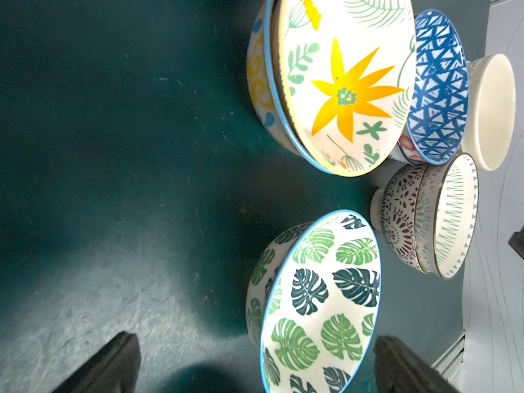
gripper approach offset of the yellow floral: 14.3cm
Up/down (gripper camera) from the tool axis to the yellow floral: up
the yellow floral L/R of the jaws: right
